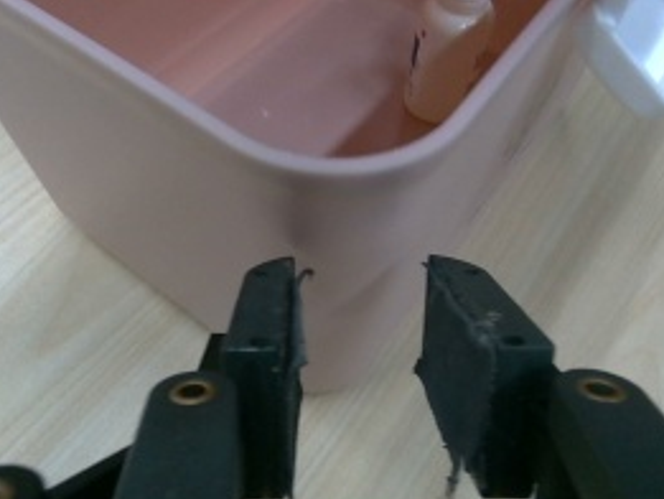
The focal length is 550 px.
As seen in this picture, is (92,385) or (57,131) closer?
(57,131)

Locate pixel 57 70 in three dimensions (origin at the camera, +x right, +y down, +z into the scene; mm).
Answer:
(-58, -38, 115)

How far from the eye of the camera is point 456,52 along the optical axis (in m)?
0.235

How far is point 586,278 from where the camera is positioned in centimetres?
22.0

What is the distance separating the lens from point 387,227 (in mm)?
108

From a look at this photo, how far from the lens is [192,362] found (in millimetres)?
195

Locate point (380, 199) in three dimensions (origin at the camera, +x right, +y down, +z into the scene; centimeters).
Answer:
(0.8, -0.9, 9.6)

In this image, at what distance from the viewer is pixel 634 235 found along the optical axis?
0.233 meters

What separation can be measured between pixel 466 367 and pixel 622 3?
10.0 centimetres

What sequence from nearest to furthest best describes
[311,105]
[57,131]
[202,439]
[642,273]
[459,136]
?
1. [202,439]
2. [459,136]
3. [57,131]
4. [642,273]
5. [311,105]

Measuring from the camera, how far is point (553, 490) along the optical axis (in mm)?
72

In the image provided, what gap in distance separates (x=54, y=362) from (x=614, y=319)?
0.680ft

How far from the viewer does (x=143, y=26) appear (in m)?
0.234

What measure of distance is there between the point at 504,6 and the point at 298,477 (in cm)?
22.7

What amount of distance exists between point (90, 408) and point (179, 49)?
165 millimetres

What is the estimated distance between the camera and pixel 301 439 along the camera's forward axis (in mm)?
182

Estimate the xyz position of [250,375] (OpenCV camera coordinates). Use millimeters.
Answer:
(-11, 16, 70)

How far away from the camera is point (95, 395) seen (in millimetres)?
187

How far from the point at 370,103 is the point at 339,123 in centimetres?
2.0

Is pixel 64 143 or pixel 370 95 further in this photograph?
pixel 370 95

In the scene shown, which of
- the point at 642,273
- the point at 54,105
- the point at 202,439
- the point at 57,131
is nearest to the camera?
the point at 202,439

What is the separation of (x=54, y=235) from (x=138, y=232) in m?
0.076

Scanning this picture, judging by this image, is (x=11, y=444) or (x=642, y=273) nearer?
(x=11, y=444)
